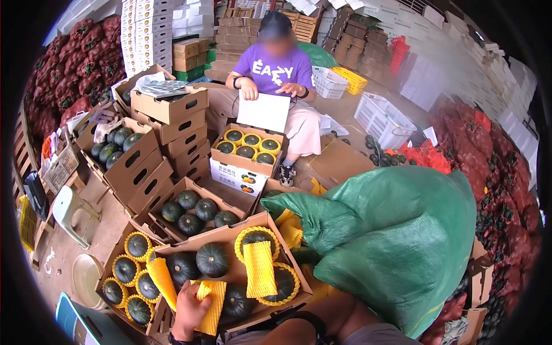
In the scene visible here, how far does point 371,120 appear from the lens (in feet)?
5.23

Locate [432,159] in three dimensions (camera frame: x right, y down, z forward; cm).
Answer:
(167.2, -11.2, 143.8)

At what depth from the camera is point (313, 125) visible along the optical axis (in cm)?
86.8

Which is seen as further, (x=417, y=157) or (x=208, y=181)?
(x=417, y=157)

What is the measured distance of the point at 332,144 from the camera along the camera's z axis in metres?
1.33

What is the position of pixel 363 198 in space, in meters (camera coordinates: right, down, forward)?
(0.248, 0.088, 0.491)

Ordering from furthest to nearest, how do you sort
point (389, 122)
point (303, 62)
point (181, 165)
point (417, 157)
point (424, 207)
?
point (417, 157)
point (389, 122)
point (303, 62)
point (181, 165)
point (424, 207)

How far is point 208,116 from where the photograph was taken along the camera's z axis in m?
1.02

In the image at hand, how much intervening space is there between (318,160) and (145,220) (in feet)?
3.48

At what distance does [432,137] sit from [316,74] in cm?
177.4

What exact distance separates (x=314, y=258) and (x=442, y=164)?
72.82 inches

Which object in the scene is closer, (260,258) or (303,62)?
(260,258)

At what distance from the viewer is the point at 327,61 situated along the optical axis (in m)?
2.25

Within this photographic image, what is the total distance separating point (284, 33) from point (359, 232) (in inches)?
33.52

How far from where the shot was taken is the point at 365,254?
0.30 meters

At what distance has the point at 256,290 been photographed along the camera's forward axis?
13.75 inches

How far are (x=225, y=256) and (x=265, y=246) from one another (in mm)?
112

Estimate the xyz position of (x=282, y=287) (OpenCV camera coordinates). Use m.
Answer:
(0.003, 0.287, 0.364)

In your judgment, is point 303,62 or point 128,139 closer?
point 128,139

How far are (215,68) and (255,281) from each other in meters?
1.64

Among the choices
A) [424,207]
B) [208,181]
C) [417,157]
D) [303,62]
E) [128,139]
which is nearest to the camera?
[424,207]

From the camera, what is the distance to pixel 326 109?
1.99m

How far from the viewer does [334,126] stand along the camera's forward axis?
1.59 m
